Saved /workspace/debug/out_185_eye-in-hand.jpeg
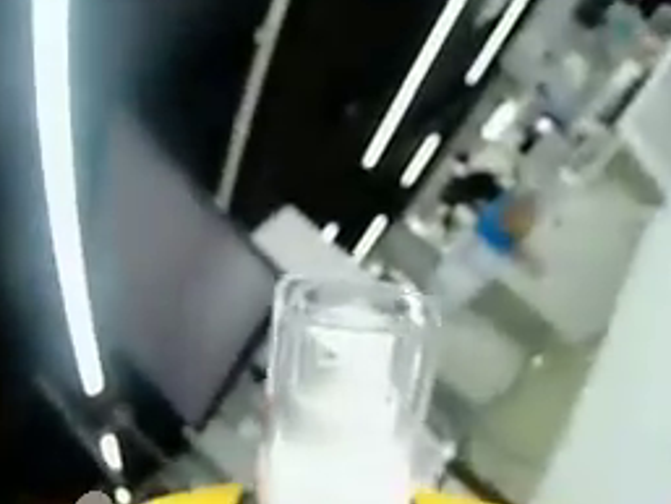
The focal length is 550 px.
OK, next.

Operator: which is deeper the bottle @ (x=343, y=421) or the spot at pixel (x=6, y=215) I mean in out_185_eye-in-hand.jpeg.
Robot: spot at pixel (x=6, y=215)
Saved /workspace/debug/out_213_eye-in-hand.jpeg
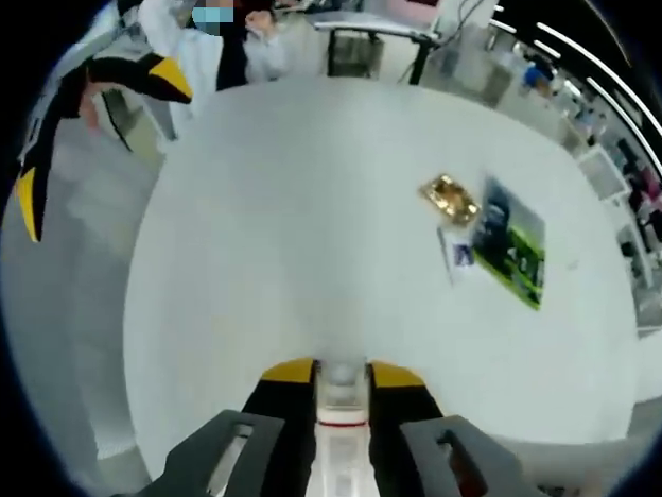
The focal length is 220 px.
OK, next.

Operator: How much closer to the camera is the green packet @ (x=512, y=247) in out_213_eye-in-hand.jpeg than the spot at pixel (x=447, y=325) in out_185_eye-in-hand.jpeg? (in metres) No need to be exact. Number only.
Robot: 3.6
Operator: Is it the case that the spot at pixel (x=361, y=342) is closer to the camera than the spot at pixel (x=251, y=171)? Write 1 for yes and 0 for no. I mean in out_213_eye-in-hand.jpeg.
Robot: 1
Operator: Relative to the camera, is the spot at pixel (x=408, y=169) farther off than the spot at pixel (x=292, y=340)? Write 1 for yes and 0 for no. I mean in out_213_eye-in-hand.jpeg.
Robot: 1
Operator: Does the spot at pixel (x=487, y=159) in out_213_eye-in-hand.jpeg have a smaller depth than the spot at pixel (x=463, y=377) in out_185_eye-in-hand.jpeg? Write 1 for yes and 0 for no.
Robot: 1
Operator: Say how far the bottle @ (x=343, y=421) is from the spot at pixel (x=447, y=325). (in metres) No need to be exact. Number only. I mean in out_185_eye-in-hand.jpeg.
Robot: 3.8
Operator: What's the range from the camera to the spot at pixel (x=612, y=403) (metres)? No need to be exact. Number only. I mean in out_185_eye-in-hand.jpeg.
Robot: 0.7
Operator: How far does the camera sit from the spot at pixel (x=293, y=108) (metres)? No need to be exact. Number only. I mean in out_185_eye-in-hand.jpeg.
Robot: 4.2
